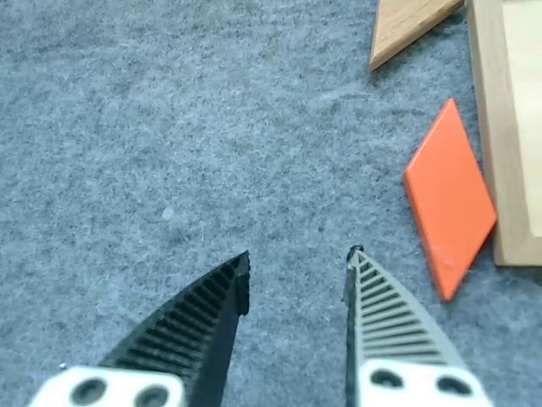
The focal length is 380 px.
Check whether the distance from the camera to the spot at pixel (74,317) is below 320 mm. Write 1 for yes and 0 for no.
1
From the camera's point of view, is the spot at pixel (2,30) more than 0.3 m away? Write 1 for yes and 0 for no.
0
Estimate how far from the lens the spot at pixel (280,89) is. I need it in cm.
16
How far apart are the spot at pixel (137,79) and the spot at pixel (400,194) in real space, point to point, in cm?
13
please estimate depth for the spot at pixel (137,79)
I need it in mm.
178
